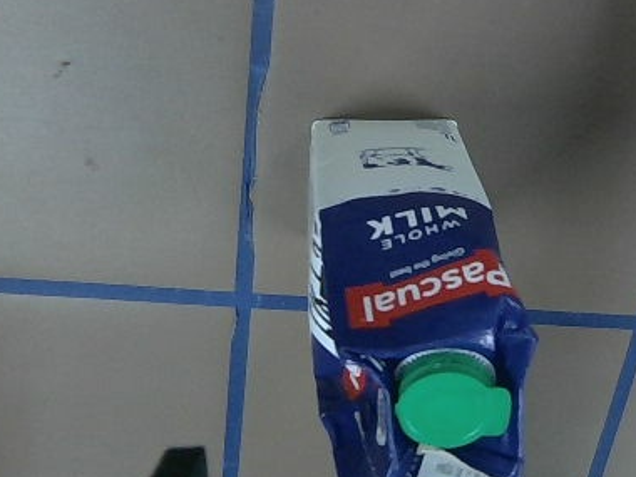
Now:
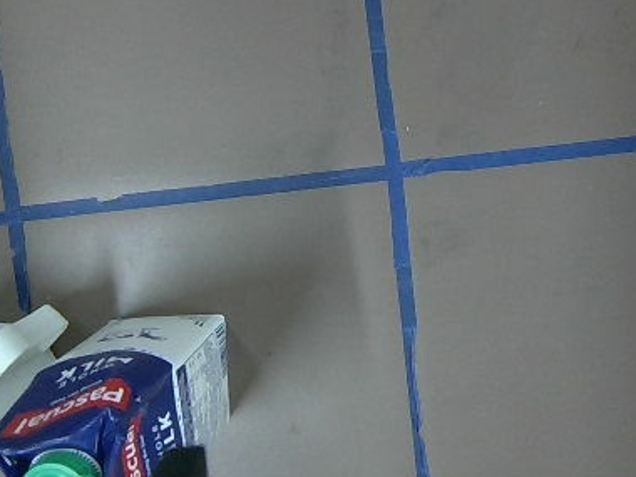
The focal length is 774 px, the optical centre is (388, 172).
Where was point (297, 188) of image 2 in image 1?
out of view
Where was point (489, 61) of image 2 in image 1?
out of view
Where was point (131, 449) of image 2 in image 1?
out of view
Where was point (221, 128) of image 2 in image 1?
out of view
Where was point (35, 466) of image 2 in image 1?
out of view
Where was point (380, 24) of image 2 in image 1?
out of view
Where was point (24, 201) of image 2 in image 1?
out of view
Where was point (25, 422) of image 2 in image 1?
out of view
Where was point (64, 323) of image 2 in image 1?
out of view
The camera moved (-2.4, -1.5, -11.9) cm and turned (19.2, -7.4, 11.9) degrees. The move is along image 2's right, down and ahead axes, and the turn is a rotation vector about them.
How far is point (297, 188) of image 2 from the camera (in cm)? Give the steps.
Same point in image 1: out of view, so can't triangulate
Estimated depth ≈ 49.5 cm
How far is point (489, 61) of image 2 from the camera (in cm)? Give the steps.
Same point in image 1: out of view, so can't triangulate
Estimated depth ≈ 48.9 cm
